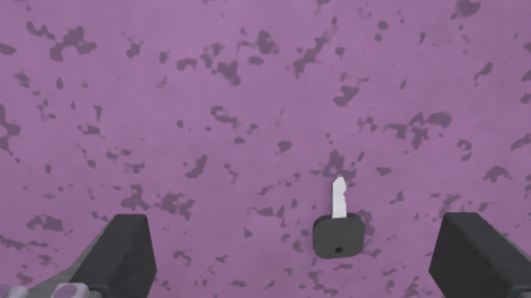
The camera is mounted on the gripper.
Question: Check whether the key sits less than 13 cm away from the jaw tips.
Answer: yep

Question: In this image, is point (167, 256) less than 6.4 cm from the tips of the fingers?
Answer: nope

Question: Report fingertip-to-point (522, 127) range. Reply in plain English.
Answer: roughly 12.5 cm

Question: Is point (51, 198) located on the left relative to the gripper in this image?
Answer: yep

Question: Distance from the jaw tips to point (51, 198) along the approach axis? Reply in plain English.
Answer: Something like 4.6 cm.

